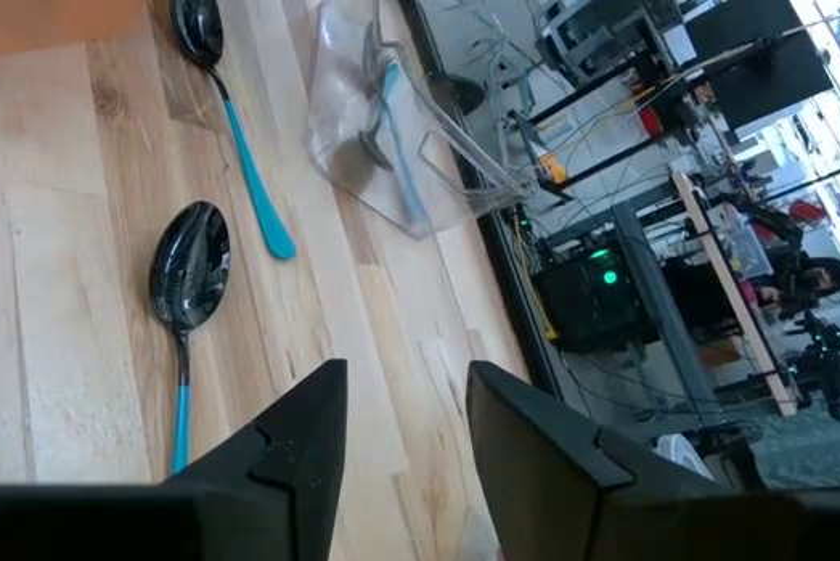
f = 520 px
I need to know whether the blue handle @ (272,227) is less than 300 millimetres from the hand's fingertips. Return a boolean.
Answer: True
my fingertips and the spoon @ (193,32), less than 600 millimetres apart? Return a boolean.
Answer: True
